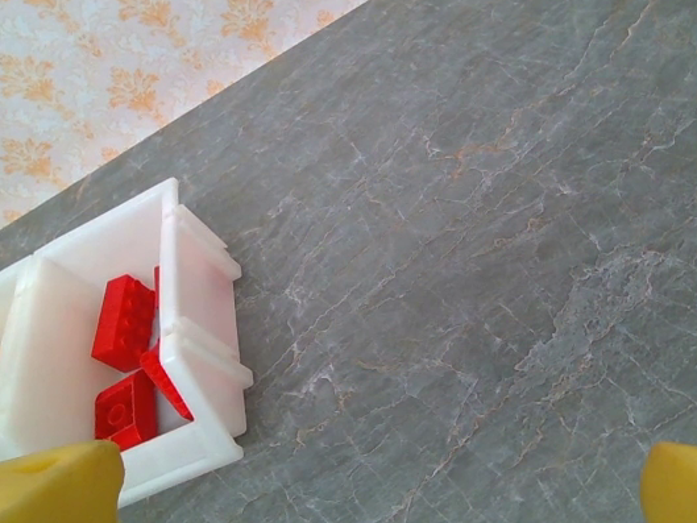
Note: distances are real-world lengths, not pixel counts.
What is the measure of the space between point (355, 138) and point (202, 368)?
22.3 cm

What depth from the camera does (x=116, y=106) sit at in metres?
0.568

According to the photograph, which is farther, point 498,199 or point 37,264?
point 37,264

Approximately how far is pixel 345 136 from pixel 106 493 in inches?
14.35

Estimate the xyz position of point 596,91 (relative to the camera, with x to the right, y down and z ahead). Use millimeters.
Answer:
(166, -114, 335)

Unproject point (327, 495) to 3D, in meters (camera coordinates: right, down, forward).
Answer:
(-0.011, 0.124, 0.269)

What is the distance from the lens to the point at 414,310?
0.307 meters

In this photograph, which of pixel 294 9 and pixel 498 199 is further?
pixel 294 9

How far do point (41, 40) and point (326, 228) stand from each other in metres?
0.358

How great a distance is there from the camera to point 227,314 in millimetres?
354

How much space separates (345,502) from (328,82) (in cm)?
35.9

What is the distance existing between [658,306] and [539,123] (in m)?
0.153

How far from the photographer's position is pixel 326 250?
36.4 cm

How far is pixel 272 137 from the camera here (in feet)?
1.533

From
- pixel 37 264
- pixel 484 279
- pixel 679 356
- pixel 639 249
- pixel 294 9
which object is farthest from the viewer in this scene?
pixel 294 9

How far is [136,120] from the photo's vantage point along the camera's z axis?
1.899 ft

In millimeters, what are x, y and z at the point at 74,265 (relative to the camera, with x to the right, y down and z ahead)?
(-194, 3, 376)

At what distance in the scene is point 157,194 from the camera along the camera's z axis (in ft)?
1.135

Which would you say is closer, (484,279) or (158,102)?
(484,279)

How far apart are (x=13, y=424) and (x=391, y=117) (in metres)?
0.322

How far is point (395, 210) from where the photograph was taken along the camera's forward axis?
14.03 inches

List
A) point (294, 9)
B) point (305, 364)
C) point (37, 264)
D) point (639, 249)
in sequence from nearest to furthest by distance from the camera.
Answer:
point (639, 249) < point (305, 364) < point (37, 264) < point (294, 9)

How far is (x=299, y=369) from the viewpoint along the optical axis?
320 mm
